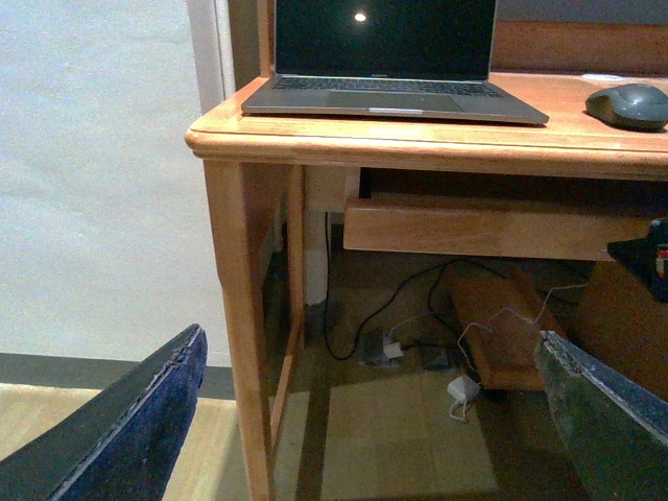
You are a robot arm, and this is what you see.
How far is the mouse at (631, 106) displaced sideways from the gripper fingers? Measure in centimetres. 28 centimetres right
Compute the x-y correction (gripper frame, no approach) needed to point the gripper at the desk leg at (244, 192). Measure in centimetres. 9 centimetres left and 7 centimetres down
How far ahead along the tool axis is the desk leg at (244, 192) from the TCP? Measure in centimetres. 28 centimetres
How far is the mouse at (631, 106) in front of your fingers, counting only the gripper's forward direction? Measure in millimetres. 336 millimetres
